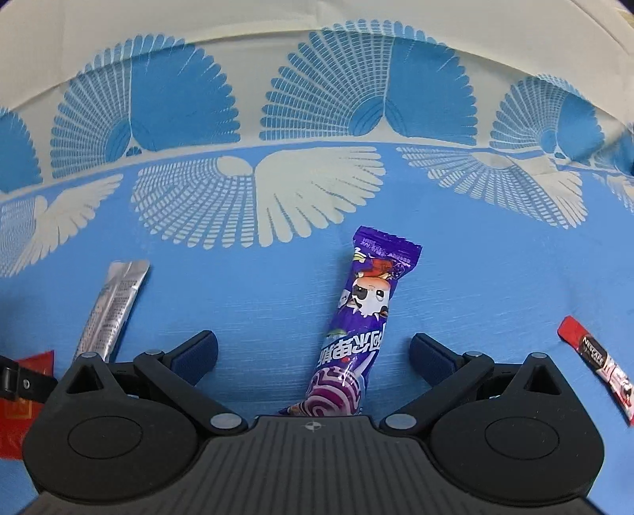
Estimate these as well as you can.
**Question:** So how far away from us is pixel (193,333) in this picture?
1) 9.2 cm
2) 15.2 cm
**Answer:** 2)

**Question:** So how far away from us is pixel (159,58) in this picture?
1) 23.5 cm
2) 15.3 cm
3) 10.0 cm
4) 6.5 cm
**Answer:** 1)

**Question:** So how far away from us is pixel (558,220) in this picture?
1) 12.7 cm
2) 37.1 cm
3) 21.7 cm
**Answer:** 3)

